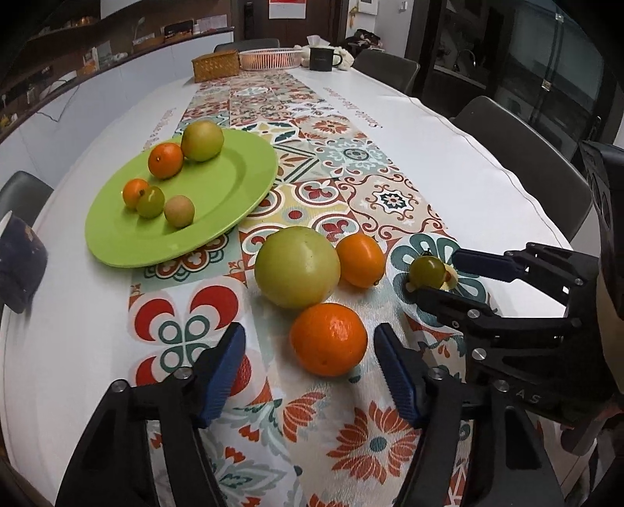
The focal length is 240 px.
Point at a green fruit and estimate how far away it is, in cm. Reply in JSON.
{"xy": [297, 265], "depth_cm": 12.3}
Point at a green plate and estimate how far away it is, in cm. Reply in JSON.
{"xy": [226, 187], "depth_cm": 21.2}
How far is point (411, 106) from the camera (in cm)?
45.3
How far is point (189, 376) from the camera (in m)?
0.069
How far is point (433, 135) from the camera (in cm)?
34.7
